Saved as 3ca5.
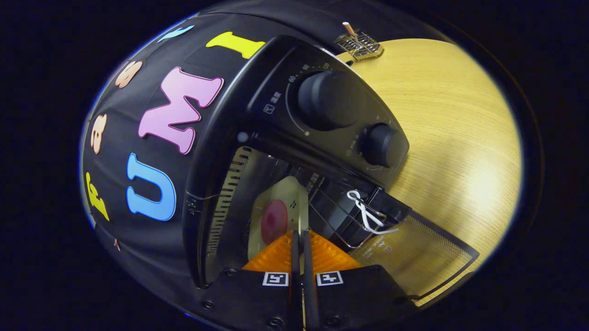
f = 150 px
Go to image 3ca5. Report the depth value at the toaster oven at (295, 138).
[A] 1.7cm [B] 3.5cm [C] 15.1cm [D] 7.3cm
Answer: D
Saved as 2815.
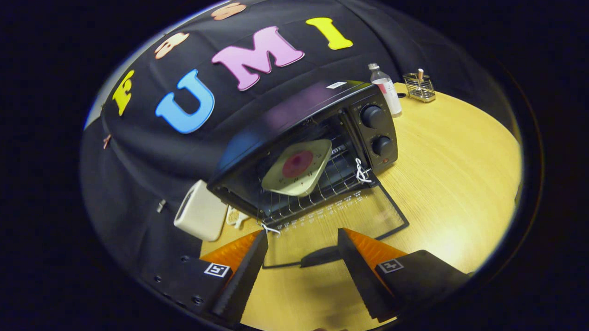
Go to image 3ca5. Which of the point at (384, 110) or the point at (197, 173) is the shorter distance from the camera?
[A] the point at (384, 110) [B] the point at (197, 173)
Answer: B
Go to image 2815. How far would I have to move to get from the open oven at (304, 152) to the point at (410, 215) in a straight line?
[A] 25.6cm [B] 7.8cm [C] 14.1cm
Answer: A
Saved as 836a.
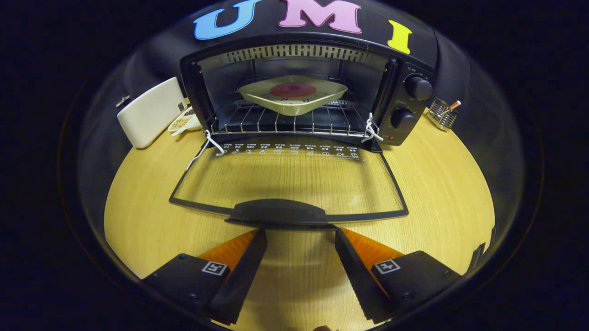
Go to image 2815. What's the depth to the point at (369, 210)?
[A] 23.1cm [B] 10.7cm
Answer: A
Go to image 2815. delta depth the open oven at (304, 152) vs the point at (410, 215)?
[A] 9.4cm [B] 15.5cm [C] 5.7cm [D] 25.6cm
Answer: B
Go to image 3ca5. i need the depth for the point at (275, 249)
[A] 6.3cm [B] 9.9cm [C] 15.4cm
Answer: B
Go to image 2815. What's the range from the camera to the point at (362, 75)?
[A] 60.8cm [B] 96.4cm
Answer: A
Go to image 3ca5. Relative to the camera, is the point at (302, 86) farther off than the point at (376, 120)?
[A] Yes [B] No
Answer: B
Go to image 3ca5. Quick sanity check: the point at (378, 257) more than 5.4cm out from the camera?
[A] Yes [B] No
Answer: A
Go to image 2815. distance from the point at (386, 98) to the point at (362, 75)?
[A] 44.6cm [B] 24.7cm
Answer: A
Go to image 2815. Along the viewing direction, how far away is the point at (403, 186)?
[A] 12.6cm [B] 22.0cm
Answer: B
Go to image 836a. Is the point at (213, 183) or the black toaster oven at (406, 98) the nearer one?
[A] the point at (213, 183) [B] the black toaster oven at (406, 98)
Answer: B
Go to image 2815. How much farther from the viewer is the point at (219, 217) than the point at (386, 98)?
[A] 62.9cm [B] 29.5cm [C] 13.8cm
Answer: C
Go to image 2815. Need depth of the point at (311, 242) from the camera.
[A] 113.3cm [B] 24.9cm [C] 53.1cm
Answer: B
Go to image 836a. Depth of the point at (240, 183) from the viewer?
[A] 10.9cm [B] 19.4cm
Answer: B
